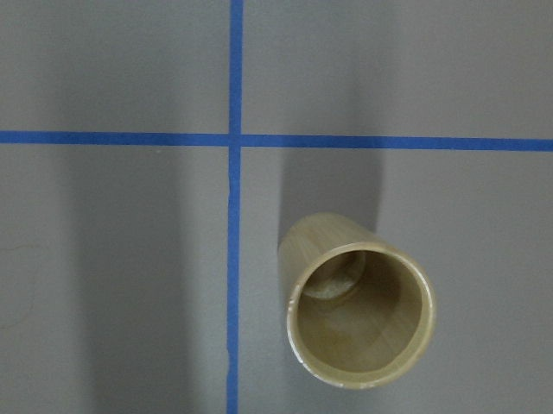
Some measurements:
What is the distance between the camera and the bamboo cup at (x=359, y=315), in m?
0.294 metres.

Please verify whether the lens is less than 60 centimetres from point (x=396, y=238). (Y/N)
Y.

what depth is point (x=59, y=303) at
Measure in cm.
34.2 centimetres.

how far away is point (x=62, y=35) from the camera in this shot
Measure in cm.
31.3 centimetres.

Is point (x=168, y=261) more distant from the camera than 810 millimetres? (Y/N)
N.

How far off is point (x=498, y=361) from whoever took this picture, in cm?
36.5 centimetres.

